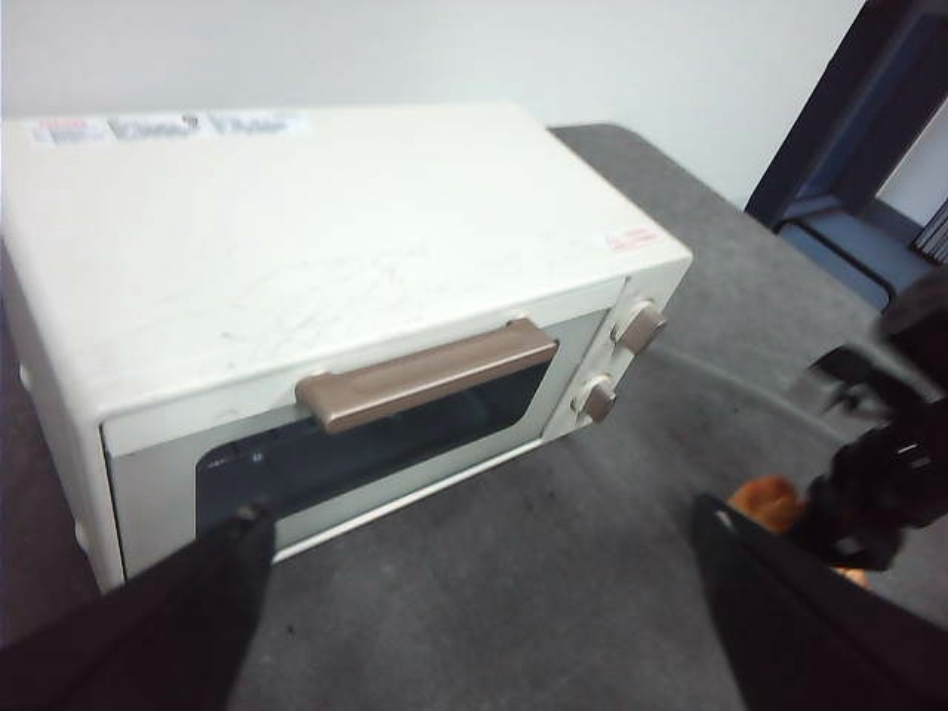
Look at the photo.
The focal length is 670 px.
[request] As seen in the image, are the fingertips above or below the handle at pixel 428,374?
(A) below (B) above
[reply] (A)
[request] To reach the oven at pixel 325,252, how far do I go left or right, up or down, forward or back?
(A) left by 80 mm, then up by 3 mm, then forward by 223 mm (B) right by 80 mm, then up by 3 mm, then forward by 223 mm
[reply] (A)
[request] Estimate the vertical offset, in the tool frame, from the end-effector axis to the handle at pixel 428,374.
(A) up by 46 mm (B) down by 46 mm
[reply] (B)
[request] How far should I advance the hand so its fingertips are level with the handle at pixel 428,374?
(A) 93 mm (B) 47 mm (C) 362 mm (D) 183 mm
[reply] (D)
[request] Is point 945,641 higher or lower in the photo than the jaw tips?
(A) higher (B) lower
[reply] (B)
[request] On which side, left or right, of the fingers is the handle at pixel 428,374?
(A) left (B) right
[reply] (A)
